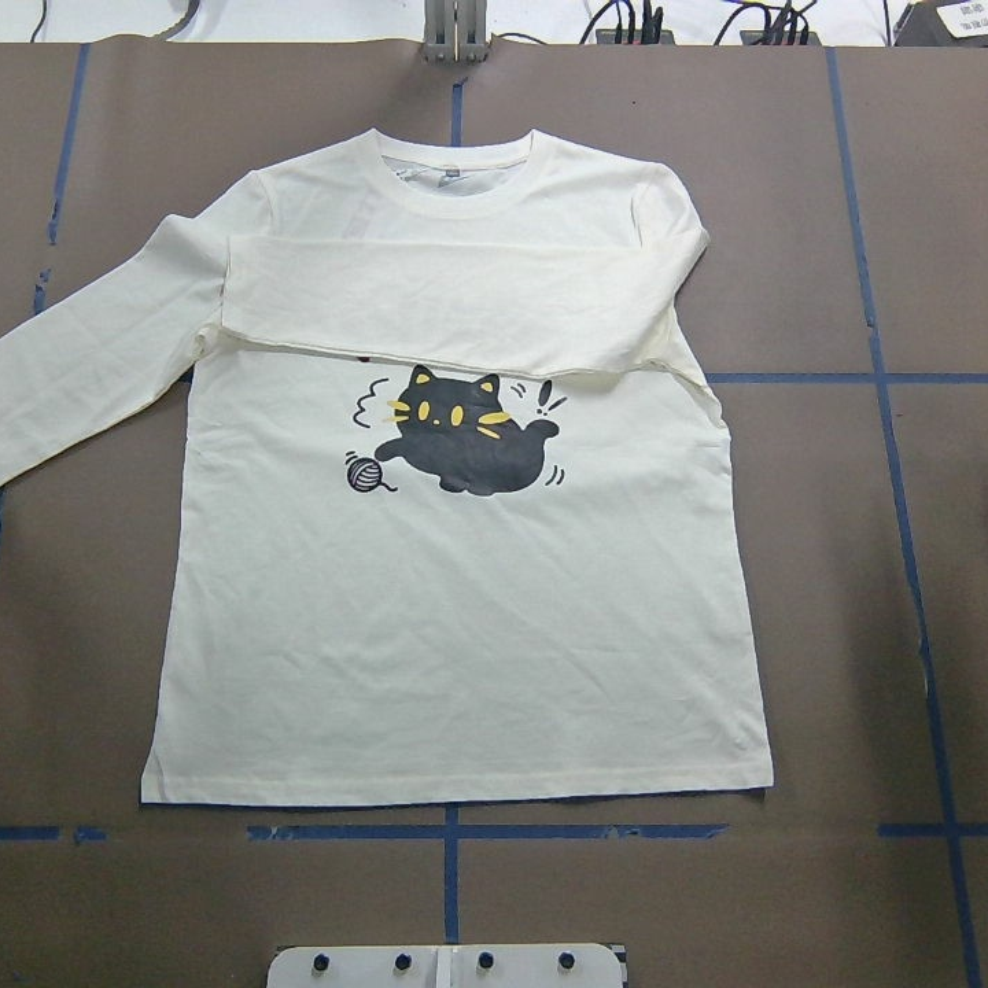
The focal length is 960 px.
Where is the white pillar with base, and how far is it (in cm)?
(448, 965), 69.9 cm
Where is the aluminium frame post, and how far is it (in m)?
(454, 30), 0.991 m
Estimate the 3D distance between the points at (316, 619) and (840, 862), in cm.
46.4
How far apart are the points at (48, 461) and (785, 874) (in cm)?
71.2
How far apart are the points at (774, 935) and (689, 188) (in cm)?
68.8
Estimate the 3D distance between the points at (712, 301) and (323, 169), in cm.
41.4
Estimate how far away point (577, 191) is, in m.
0.97
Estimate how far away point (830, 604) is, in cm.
82.5
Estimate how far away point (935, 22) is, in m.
1.11
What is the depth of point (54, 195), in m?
0.97
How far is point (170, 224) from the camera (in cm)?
92.8
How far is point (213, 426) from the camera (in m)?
0.88
